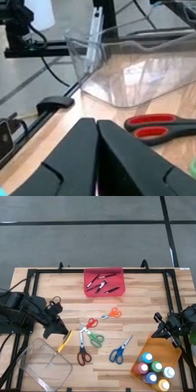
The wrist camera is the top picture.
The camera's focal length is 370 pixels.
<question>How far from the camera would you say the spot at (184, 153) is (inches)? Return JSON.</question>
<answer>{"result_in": 17.7}</answer>
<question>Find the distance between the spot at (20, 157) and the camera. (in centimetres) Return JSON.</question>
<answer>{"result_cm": 48.9}</answer>
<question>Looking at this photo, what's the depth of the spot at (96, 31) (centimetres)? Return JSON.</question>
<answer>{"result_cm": 79.3}</answer>
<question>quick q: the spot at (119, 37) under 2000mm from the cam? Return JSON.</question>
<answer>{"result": true}</answer>
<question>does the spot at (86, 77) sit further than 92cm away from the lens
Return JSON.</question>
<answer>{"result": false}</answer>
